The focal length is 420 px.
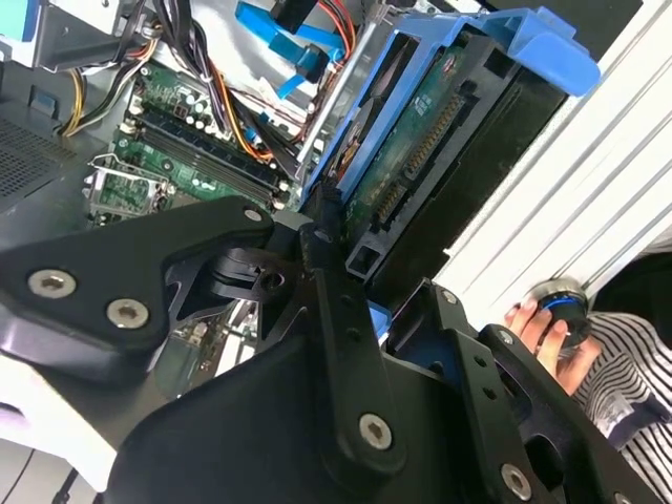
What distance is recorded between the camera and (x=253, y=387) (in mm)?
71

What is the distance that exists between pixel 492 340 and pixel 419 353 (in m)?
0.022

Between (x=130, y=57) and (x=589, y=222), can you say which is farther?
(x=589, y=222)

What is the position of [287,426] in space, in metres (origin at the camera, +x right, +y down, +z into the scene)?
(-0.008, 0.029, 0.068)

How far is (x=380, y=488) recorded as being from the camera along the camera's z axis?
6.2 cm

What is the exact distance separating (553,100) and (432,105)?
0.032 m

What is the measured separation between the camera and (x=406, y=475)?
68mm

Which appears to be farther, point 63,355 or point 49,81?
point 49,81

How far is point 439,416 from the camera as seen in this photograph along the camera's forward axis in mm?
84

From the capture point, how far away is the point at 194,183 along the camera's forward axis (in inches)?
15.62

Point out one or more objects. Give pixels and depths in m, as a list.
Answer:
- blue bracket (525, 47): 0.093 m

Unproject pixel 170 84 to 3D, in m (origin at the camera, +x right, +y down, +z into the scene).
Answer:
(-0.143, -0.143, 0.361)

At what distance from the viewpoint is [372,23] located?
21.8cm

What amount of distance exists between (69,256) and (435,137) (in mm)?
90

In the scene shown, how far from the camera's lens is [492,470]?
2.69 inches

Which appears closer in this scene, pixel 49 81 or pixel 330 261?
pixel 330 261

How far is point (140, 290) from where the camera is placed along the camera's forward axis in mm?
74

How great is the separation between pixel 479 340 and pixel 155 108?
35.5 cm
